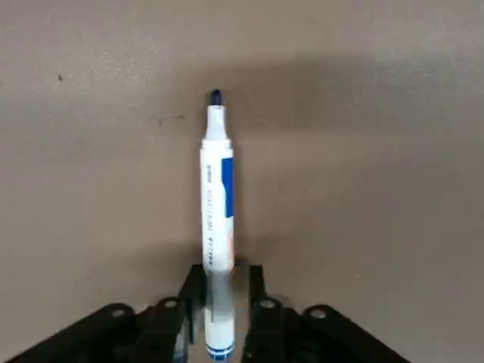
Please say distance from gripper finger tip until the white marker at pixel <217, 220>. 4 cm
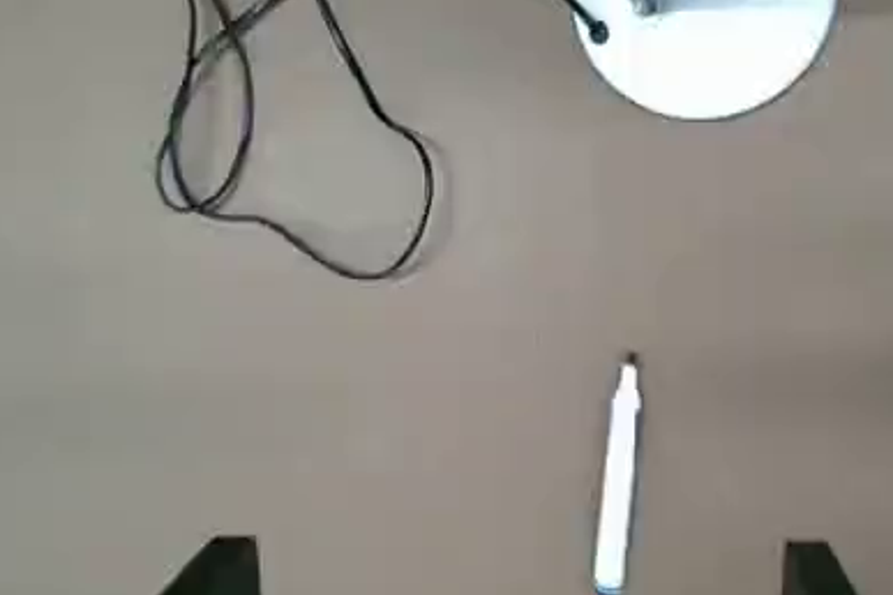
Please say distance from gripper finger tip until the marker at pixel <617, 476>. 35 cm
